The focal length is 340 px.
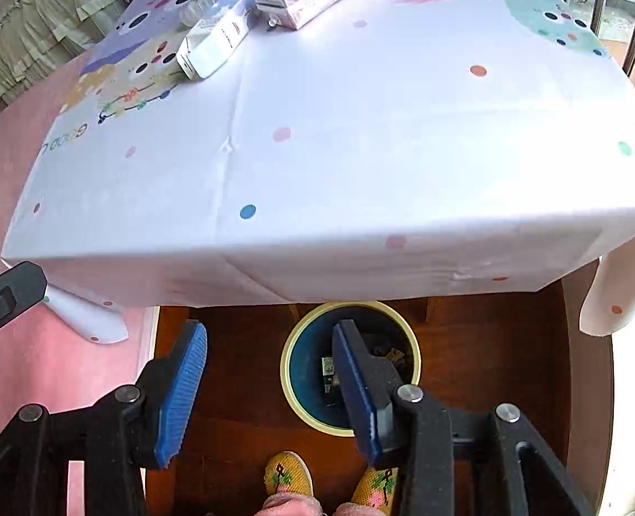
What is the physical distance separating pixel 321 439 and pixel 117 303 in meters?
0.595

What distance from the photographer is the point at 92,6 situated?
1.001m

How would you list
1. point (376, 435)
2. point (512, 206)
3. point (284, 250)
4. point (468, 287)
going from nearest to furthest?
point (376, 435) → point (512, 206) → point (284, 250) → point (468, 287)

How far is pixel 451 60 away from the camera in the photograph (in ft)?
0.676

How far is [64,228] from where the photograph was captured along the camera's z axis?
0.257 meters

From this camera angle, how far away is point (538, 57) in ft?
0.617

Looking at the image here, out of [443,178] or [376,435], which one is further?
[443,178]

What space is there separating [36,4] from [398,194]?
1979 mm

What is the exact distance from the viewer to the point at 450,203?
173mm

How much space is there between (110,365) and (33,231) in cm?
30.5

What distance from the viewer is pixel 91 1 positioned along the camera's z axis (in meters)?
0.978

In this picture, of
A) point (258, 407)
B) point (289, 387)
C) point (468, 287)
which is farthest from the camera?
point (258, 407)

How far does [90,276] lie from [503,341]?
0.805 metres

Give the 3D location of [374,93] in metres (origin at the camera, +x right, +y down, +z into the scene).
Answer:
(0.042, -0.111, 0.212)

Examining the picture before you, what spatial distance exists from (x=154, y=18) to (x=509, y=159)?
0.525 m

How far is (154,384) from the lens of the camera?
81mm

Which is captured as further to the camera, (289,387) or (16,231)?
(289,387)

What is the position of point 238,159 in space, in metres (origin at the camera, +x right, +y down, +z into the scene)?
(-0.054, -0.068, 0.222)

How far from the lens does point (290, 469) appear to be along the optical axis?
703mm

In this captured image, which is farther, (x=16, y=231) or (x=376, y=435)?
(x=16, y=231)

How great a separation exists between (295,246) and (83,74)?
1.611 ft

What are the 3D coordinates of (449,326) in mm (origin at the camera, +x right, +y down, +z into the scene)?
(312, 162, 752)

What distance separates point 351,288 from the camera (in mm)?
260
